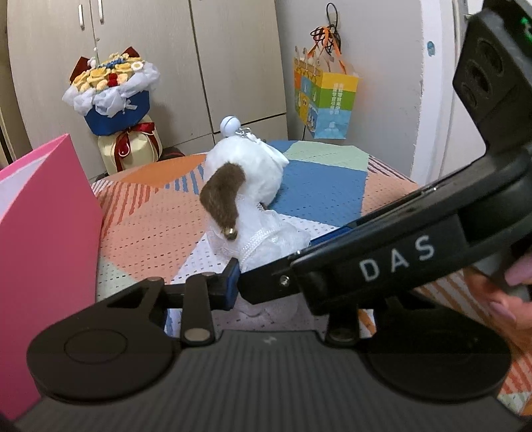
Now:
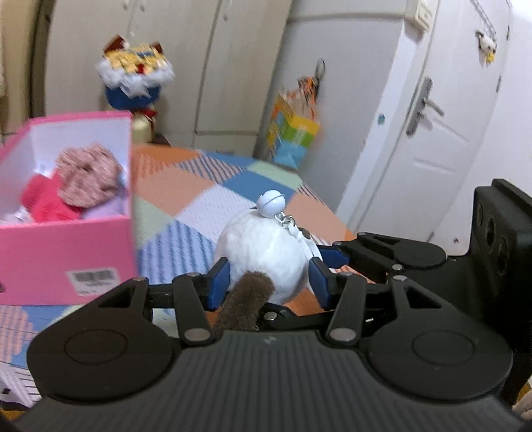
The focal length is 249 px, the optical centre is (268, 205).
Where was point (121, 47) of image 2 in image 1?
[89, 68]
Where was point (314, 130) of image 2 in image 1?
[352, 85]
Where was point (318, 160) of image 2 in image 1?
[369, 121]
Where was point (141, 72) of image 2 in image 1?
[115, 84]
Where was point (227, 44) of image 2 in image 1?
[214, 23]
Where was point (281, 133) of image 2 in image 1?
[313, 102]
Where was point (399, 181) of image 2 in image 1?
[468, 123]
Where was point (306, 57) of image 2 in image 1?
[310, 9]
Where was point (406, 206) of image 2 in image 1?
[479, 153]
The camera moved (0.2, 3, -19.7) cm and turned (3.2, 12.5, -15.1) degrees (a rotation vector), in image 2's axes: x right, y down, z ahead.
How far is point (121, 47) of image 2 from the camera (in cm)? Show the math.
In image 1: (89, 68)
Lens distortion: too large to triangulate
Depth ≈ 58.1 cm
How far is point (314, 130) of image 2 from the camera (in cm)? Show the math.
In image 1: (352, 85)
Lens distortion: too large to triangulate
Depth ≈ 82.2 cm
